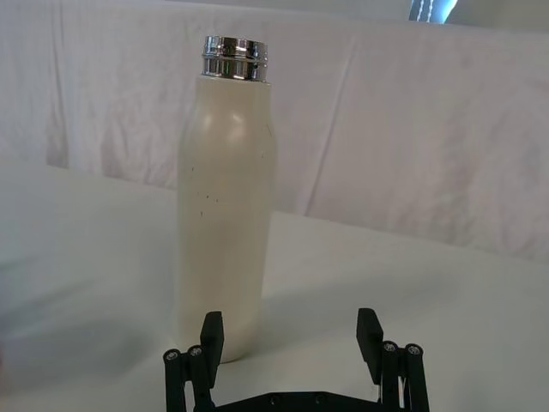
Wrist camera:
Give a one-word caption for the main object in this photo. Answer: Bottle
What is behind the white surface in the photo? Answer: A pale, wrinkled cloth hangs behind the white surface.
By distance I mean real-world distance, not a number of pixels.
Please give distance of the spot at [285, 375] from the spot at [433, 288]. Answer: Around 0.225m.
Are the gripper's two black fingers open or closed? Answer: Open, with a gap between them
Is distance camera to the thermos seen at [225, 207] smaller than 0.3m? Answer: Yes.
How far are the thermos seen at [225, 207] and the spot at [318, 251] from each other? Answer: Around 0.261m.
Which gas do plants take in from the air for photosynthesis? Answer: Carbon dioxide
